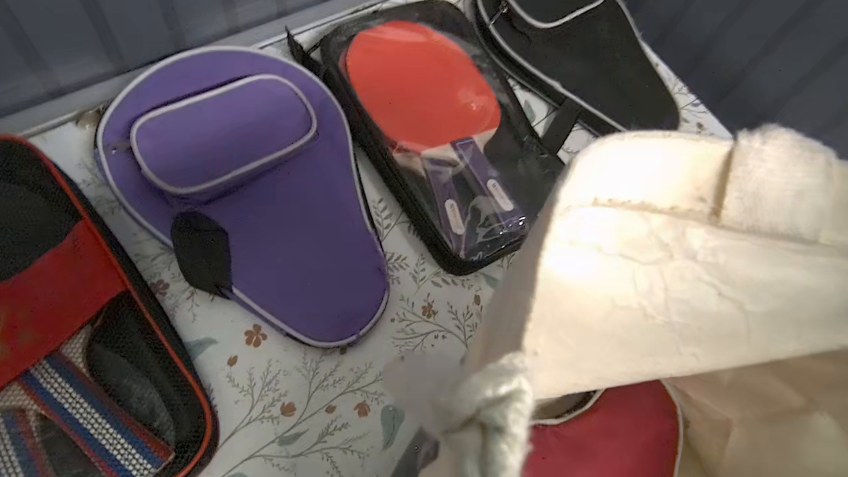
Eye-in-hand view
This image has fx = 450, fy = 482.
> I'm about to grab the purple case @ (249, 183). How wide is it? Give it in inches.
7.2 in wide.
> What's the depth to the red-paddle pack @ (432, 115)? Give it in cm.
That's 43.3 cm.
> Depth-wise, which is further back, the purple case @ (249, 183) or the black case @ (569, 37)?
That would be the black case.
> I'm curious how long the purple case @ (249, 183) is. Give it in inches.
Around 11.1 in, longest side.
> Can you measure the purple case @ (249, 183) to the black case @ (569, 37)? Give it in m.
Straight line: 0.386 m.
